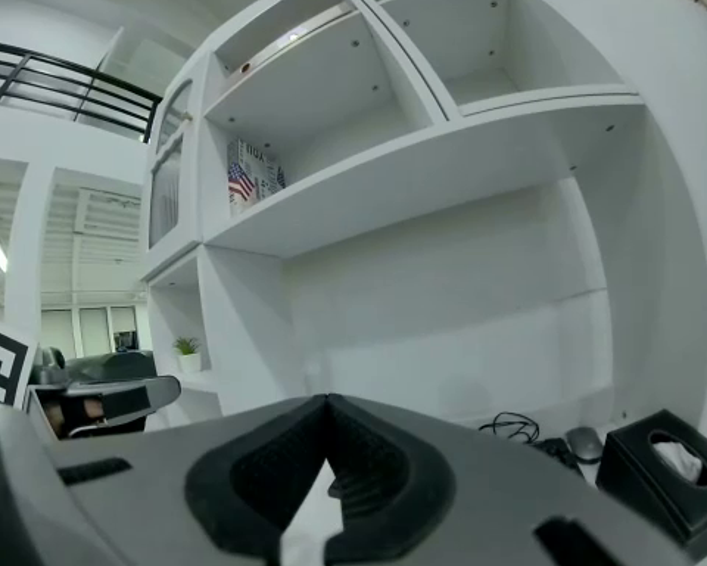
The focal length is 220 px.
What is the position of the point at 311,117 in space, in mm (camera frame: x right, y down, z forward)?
(-95, -414, 475)

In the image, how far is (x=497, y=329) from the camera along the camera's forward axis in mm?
428

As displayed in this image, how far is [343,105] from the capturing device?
0.461 meters

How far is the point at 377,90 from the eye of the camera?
0.434m

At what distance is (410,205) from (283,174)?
388 millimetres

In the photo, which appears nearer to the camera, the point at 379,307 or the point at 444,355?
the point at 444,355

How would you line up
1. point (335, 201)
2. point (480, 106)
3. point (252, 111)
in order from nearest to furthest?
point (480, 106), point (335, 201), point (252, 111)

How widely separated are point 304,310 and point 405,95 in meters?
0.535

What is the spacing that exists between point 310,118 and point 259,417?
2.032 feet

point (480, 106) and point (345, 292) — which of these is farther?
point (345, 292)

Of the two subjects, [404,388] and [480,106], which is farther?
[404,388]

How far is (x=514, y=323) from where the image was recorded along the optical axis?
1.362 feet

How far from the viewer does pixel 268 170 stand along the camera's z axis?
1.685 feet

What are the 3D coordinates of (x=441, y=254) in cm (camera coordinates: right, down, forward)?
(19.2, -6.3, 47.7)

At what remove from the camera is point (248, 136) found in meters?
0.475

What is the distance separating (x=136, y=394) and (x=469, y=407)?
567 millimetres

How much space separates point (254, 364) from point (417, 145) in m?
0.433

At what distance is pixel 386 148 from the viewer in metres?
0.228

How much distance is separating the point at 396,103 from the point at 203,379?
29.66 inches

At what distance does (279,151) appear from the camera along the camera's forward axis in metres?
0.563

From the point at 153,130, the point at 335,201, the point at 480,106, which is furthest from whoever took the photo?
the point at 153,130

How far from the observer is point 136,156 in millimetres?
1227

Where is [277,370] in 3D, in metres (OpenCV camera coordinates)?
(-0.158, 0.187, 0.435)
